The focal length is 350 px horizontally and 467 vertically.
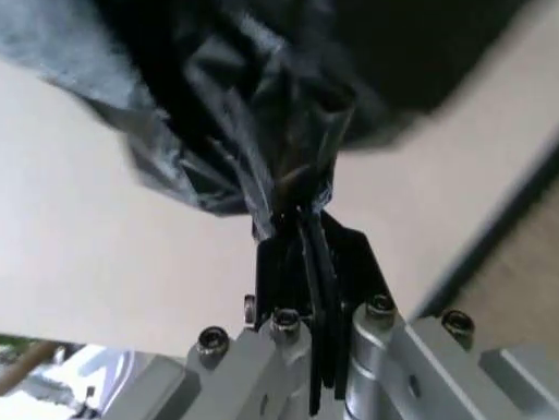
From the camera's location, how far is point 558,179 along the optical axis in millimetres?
514

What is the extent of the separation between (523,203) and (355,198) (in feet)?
0.860

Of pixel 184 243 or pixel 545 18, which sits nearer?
pixel 545 18

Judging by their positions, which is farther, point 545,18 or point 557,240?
point 557,240

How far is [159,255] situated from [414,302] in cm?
45.0

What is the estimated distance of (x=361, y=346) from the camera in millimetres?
92

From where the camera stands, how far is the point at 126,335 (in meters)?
0.586

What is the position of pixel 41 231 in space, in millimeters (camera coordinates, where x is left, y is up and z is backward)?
(315, -22, -448)

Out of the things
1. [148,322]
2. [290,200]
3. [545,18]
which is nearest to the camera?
[290,200]

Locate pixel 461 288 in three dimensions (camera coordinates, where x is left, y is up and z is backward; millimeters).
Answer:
(-318, -103, -627)

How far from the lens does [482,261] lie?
1.945 feet

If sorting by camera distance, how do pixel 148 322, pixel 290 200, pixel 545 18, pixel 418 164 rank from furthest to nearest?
1. pixel 148 322
2. pixel 418 164
3. pixel 545 18
4. pixel 290 200

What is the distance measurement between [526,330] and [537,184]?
16.0 centimetres

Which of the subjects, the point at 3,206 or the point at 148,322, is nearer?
the point at 3,206

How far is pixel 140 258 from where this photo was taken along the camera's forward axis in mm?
496

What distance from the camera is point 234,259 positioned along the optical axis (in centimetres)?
52.3

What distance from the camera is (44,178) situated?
407 millimetres

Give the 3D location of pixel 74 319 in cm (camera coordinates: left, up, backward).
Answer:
(33.1, -13.2, -54.6)

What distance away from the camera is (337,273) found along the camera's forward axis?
0.110 metres

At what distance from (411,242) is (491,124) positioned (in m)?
0.168

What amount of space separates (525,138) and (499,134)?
0.133ft

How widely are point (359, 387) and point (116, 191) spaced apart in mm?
409

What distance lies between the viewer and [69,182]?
0.414 metres
